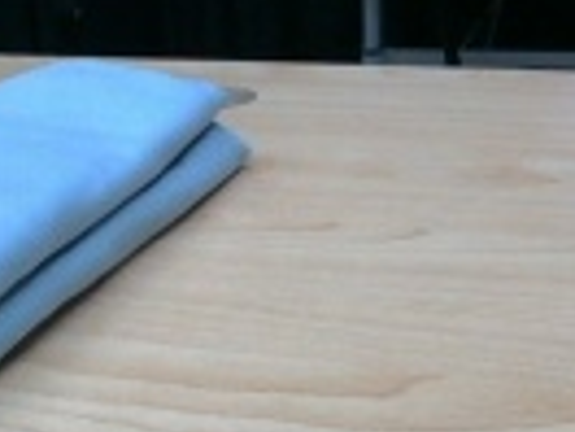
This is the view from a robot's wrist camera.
The camera is separated from the towel at pixel <45, 176> by 30.8 cm.
From the viewpoint of this photo, pixel <376, 32> is 193.9 cm away.
Pixel <350, 281> lies at roughly 30.9 cm from the camera.
Checking pixel <263, 403> against pixel <520, 303>, the farther from the camera turns out to be pixel <520, 303>.
From the lens, pixel <145, 202> is about 33.5 cm away.
